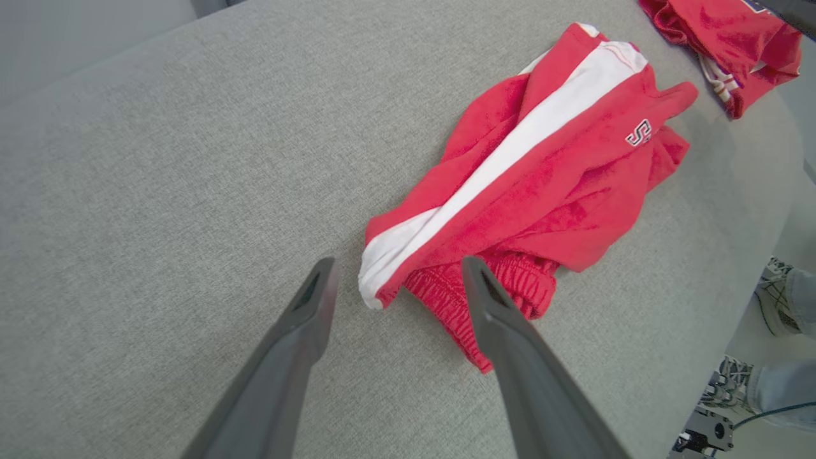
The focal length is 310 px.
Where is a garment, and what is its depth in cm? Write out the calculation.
Location: (561, 178)
Endpoints: (454, 130), (601, 256)
Apparent size = √((601 - 454)² + (256 - 130)²) = 194 px
Physical size ≈ 12.2 cm
Depth = focal length × physical size / apparent size = 310 × 12.2 / 194 = 19.5 cm
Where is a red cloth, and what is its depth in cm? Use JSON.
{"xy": [720, 38], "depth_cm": 31.4}
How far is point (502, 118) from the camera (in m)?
0.211
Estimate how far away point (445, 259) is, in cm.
16.1
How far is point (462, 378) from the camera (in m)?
0.188
